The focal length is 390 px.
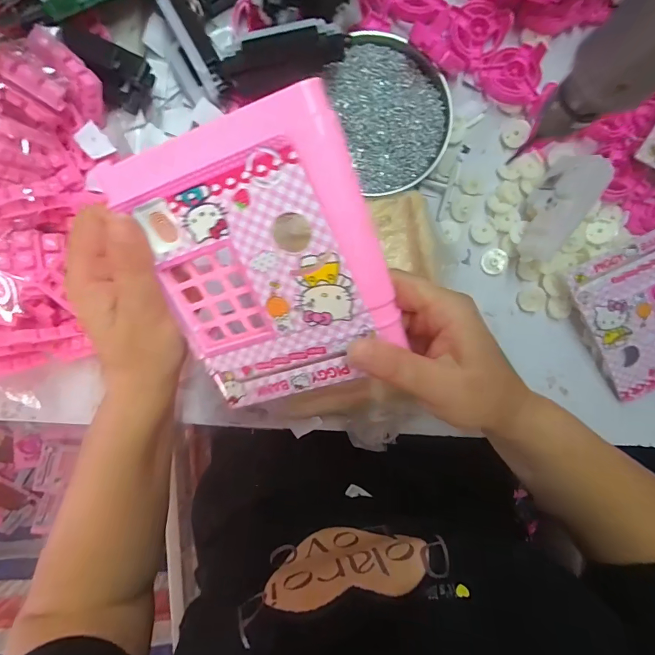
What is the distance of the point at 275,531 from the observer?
1.332ft

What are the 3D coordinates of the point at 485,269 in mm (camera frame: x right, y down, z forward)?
(148, -55, 367)

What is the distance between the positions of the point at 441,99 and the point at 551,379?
278 mm

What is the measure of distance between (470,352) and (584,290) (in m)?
0.198

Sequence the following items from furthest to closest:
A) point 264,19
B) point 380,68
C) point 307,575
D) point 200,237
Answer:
point 380,68 > point 264,19 > point 307,575 > point 200,237

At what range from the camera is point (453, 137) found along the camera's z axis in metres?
0.357

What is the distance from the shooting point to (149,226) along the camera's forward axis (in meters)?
0.215

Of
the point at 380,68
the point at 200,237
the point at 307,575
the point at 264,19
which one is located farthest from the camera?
the point at 380,68

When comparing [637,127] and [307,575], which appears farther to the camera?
[637,127]

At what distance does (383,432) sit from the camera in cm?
33.9

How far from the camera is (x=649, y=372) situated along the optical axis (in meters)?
0.364

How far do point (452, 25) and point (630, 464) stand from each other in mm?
388

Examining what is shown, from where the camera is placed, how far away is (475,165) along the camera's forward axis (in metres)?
0.361

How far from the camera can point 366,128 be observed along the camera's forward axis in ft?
1.147

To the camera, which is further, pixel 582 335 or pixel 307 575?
pixel 582 335

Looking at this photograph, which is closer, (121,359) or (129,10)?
(121,359)

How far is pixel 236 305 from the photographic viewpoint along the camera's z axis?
0.238 m

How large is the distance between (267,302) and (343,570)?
0.553 feet

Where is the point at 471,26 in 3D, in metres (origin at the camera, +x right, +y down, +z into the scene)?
(0.127, -0.265, 0.344)

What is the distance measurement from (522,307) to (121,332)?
1.106 ft

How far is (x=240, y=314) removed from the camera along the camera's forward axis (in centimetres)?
24.0

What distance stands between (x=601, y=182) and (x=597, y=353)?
155mm

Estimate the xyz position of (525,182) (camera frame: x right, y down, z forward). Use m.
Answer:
(0.184, -0.134, 0.363)
